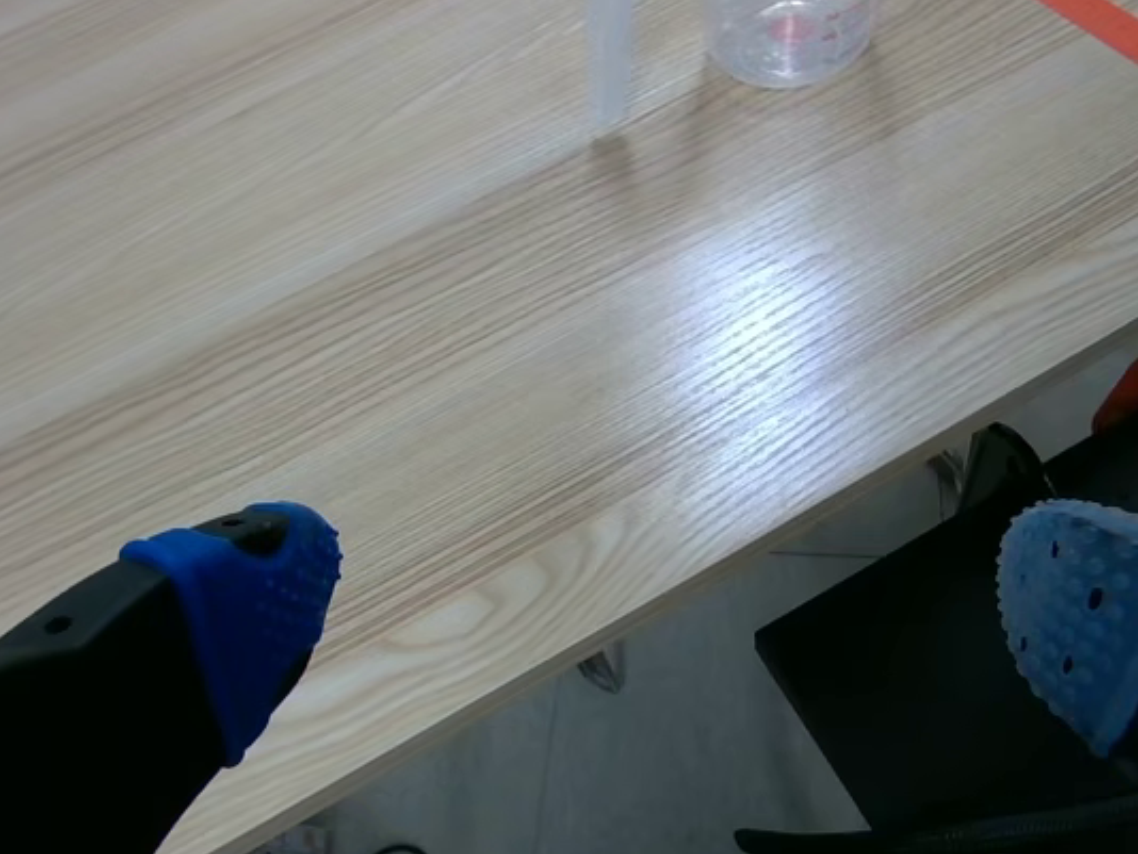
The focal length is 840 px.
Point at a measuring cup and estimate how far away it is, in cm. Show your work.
Location: (783, 33)
Opposite edges: (708, 33), (870, 33)
Span in pixels = 870 - 708 = 162 px
True span ≈ 6.7 cm
Distance = focal length * true span / span in pixels = 840 * 6.7 / 162 = 34.7 cm
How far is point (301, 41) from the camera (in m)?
0.44
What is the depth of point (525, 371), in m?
0.32
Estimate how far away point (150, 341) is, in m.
0.36
